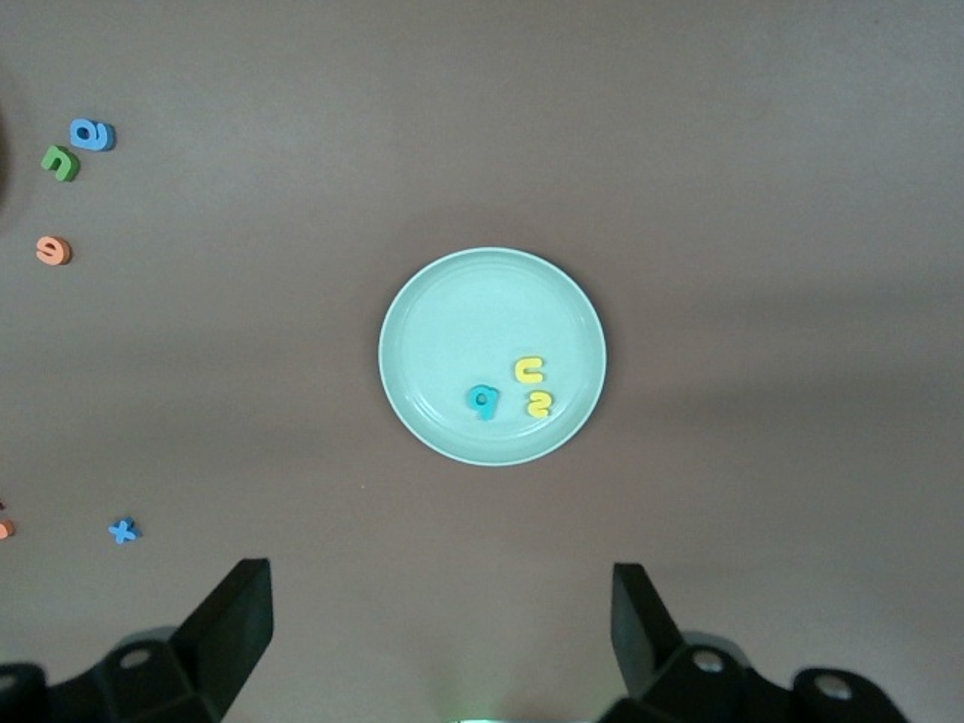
the green plate near <439, 294> forward offset from the gripper tips along the tool axis	362 millimeters
sideways offset of the green plate near <439, 294> from fingertips	Left: 27 millimeters
wrist cam up-down from the tool axis to the green plate near <439, 294>	Up: 80 millimeters
